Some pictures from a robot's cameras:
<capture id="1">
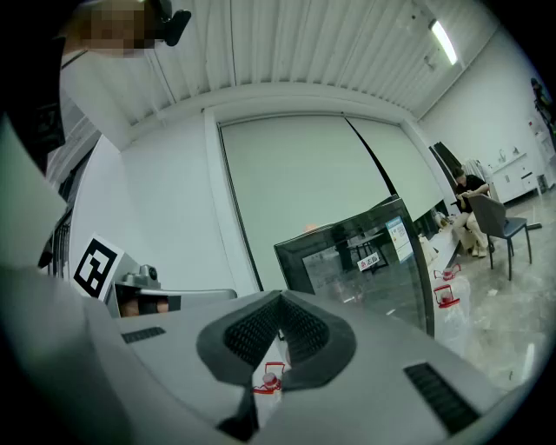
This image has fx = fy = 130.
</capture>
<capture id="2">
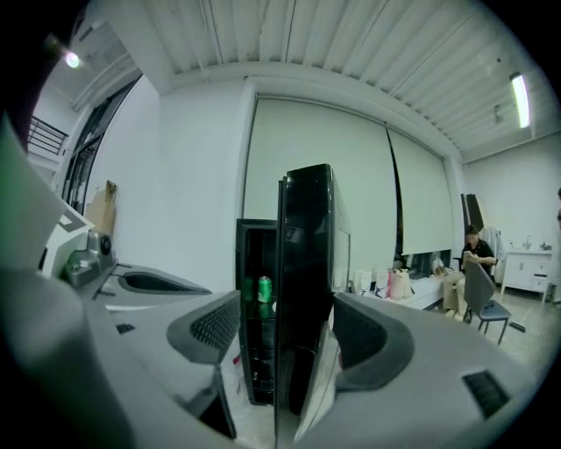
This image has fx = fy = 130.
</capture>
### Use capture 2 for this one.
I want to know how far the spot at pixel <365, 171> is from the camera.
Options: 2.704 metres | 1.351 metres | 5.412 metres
1.351 metres

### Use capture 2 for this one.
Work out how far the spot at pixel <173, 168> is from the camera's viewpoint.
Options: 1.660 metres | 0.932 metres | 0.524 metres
0.932 metres

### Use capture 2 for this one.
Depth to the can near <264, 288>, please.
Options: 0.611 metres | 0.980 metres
0.611 metres

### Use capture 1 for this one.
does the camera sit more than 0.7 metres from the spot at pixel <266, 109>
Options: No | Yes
Yes

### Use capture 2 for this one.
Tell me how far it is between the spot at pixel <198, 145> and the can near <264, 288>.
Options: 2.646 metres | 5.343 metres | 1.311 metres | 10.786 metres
1.311 metres

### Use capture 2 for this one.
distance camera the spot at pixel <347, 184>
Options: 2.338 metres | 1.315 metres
1.315 metres

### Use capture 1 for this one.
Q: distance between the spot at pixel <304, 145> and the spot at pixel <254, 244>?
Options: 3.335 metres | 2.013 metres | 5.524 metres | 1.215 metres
1.215 metres

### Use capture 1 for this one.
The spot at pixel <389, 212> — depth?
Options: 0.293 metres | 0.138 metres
0.293 metres

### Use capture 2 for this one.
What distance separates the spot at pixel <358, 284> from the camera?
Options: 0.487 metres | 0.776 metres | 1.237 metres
1.237 metres

